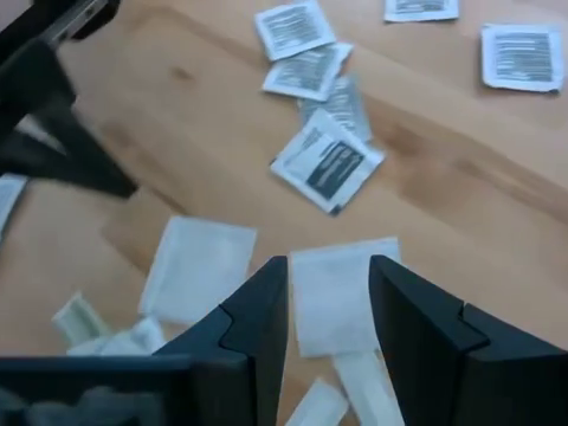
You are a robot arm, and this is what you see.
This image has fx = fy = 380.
**So how far away from us is the plain white packet at pixel (x=333, y=297) in this picture? Use a full sentence.**
The plain white packet at pixel (x=333, y=297) lies at roughly 21.7 cm from the camera.

**Could you check if the spot at (x=566, y=96) is closer to the camera than 11 cm?**
No.

**Estimate the camera's range to the spot at (x=315, y=60). Use a full sentence.**
The spot at (x=315, y=60) sits 27.6 cm from the camera.

**Say how far the plain white packet at pixel (x=333, y=297) is from the spot at (x=566, y=96). Use a full sentence.**
A string stretched from the plain white packet at pixel (x=333, y=297) to the spot at (x=566, y=96) would measure 19.5 cm.

